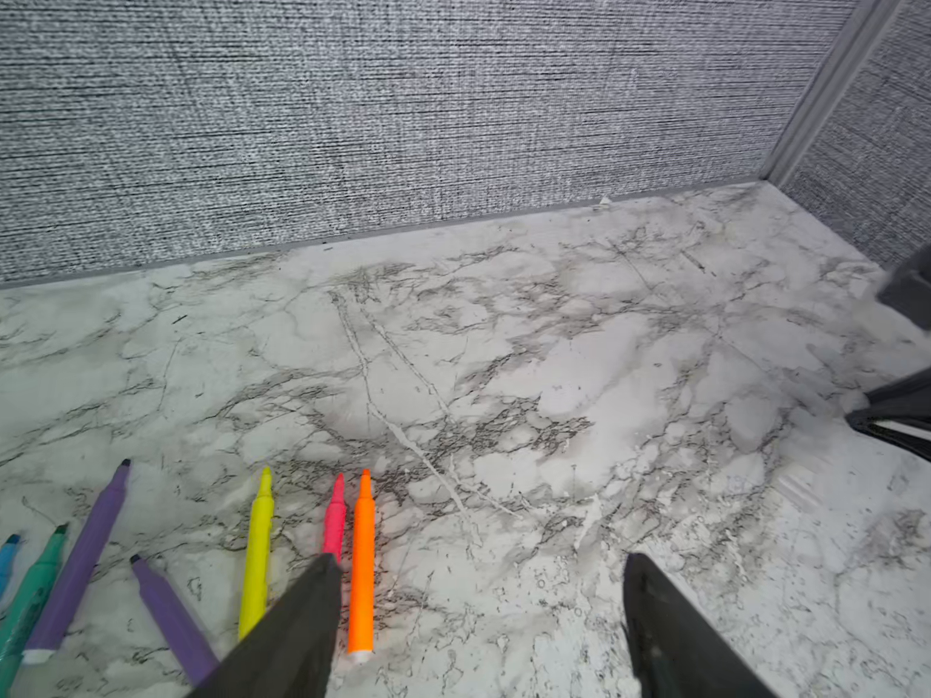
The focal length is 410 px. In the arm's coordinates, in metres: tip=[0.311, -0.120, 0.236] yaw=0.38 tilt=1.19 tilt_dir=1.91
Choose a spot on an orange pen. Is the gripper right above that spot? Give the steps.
Orange pen: at (361, 626)
Spot straight below the gripper: (444, 666)
Gap right in the image ≈ -0.056 m
Gap up in the image ≈ 0.019 m
Image right, in the arm's axes = (cos(yaw), sin(yaw)) = (cos(0.38), sin(0.38)) = (0.929, 0.371)
Image up, in the arm's axes = (-sin(yaw), cos(yaw)) = (-0.371, 0.929)
Move = gap right × image right + gap up × image up = -0.056 × (0.929, 0.371) + 0.019 × (-0.371, 0.929) = (-0.059, -0.003) m
Target = tip + move = (0.311, -0.120) + (-0.059, -0.003) = (0.252, -0.123) m
Distance to move = √((-0.059)² + (-0.003)²) = 0.059 m
Lined up (within 0.02 m)? 0.059 ≥ 0.02, so no
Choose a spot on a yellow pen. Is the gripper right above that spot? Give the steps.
Yellow pen: at (260, 529)
Spot straight below the gripper: (444, 666)
Gap right in the image ≈ -0.137 m
Gap up in the image ≈ 0.072 m
Image right, in the arm's axes = (cos(yaw), sin(yaw)) = (cos(0.38), sin(0.38)) = (0.929, 0.371)
Image up, in the arm's axes = (-sin(yaw), cos(yaw)) = (-0.371, 0.929)
Move = gap right × image right + gap up × image up = -0.137 × (0.929, 0.371) + 0.072 × (-0.371, 0.929) = (-0.154, 0.016) m
Target = tip + move = (0.311, -0.120) + (-0.154, 0.016) = (0.157, -0.104) m
Distance to move = √((-0.154)² + 0.016²) = 0.155 m
Lined up (within 0.02 m)? 0.155 ≥ 0.02, so no
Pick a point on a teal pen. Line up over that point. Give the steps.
Teal pen: at (1, 661)
Spot straight below the gripper: (444, 666)
Gap right in the image ≈ -0.265 m
Gap up in the image ≈ 0.002 m
Image right, in the arm's axes = (cos(yaw), sin(yaw)) = (cos(0.38), sin(0.38)) = (0.929, 0.371)
Image up, in the arm's axes = (-sin(yaw), cos(yaw)) = (-0.371, 0.929)
Move = gap right × image right + gap up × image up = -0.265 × (0.929, 0.371) + 0.002 × (-0.371, 0.929) = (-0.247, -0.096) m
Target = tip + move = (0.311, -0.120) + (-0.247, -0.096) = (0.064, -0.216) m
Distance to move = √((-0.247)² + (-0.096)²) = 0.265 m
Lined up already (within 0.02 m)? 0.265 ≥ 0.02, so no
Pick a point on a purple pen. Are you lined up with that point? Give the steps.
Purple pen: at (62, 605)
Spot straight below the gripper: (444, 666)
Gap right in the image ≈ -0.247 m
Gap up in the image ≈ 0.029 m
Image right, in the arm's axes = (cos(yaw), sin(yaw)) = (cos(0.38), sin(0.38)) = (0.929, 0.371)
Image up, in the arm's axes = (-sin(yaw), cos(yaw)) = (-0.371, 0.929)
Move = gap right × image right + gap up × image up = -0.247 × (0.929, 0.371) + 0.029 × (-0.371, 0.929) = (-0.240, -0.065) m
Target = tip + move = (0.311, -0.120) + (-0.240, -0.065) = (0.071, -0.185) m
Distance to move = √((-0.240)² + (-0.065)²) = 0.249 m
Lined up (within 0.02 m)? 0.249 ≥ 0.02, so no
